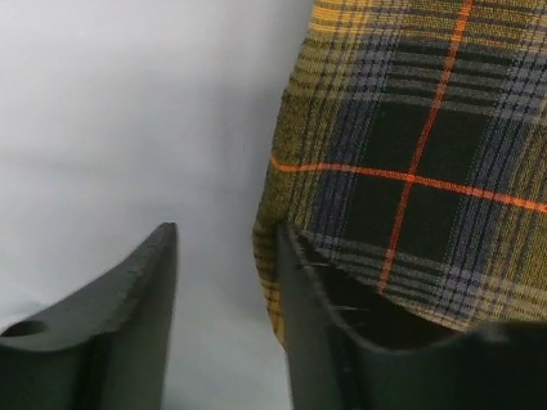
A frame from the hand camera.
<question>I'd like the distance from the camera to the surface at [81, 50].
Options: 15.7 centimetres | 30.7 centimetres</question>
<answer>15.7 centimetres</answer>
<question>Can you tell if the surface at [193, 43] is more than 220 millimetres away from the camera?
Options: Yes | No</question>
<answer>No</answer>
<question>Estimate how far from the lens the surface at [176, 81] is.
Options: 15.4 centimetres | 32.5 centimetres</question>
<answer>15.4 centimetres</answer>
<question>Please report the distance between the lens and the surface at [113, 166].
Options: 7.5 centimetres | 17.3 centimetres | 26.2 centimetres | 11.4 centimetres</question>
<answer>17.3 centimetres</answer>
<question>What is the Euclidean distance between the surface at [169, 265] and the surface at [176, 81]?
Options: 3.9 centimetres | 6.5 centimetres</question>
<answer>6.5 centimetres</answer>
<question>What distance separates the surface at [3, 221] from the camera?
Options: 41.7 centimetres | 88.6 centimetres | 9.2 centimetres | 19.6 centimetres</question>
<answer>19.6 centimetres</answer>
